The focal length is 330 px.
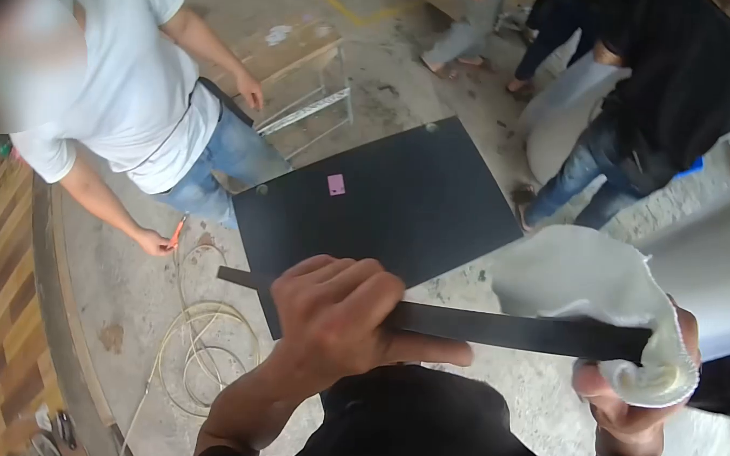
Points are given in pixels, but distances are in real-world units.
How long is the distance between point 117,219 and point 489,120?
1.686 metres

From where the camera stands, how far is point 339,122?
1.643m

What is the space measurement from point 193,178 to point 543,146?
146.7cm

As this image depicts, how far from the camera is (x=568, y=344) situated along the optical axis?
0.424 feet

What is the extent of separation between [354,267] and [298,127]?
1808 mm

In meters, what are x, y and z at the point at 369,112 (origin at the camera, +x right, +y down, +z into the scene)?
(0.019, -0.593, 1.649)

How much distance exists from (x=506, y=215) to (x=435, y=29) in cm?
157.0

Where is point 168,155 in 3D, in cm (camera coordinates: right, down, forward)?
(-47.9, -17.6, 69.9)

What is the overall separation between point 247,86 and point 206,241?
3.045 ft

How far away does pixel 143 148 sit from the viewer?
62.8 cm

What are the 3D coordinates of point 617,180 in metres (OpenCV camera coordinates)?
(0.764, -0.148, 0.790)

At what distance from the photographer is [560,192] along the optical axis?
1089 mm

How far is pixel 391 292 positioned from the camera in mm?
194

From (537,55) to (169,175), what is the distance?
1.809 m

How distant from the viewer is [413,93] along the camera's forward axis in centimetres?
172.5

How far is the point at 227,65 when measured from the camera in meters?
0.750

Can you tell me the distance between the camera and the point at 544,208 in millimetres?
1224

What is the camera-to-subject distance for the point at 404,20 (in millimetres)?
1845
